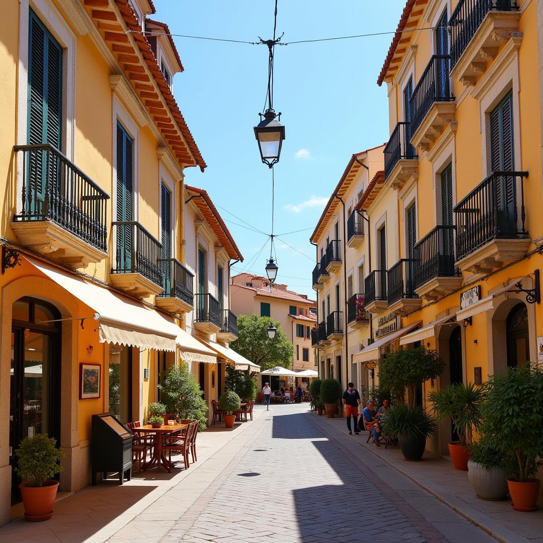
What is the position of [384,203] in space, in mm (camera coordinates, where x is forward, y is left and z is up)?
(19891, -3527, 2106)

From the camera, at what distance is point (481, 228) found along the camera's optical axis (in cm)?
959

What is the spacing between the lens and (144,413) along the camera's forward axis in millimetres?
13883

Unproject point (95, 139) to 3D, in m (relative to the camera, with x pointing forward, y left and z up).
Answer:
(10.58, 2.91, 2.18)

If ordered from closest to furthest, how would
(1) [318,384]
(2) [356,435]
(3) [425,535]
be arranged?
1. (3) [425,535]
2. (2) [356,435]
3. (1) [318,384]

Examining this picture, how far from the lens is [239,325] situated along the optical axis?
45438 mm

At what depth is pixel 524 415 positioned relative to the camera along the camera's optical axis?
725 centimetres

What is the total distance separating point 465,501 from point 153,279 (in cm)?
756

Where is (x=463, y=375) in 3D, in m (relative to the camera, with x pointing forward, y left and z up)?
(12.13, -3.65, -1.97)

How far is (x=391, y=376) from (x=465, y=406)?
435 cm

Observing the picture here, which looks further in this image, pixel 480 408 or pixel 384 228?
pixel 384 228

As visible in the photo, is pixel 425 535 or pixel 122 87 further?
pixel 122 87

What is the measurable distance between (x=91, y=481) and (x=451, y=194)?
8759 millimetres

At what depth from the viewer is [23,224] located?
7477 mm

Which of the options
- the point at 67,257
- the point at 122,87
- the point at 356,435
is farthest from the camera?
the point at 356,435

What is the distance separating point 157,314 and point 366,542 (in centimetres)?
841

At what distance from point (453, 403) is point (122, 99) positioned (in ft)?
26.4

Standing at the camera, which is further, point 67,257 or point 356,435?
point 356,435

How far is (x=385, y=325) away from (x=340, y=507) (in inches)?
458

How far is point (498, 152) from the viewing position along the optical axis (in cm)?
1032

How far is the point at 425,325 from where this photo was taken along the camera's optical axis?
15.0 m

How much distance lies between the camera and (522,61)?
9.10m

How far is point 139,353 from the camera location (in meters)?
13.5
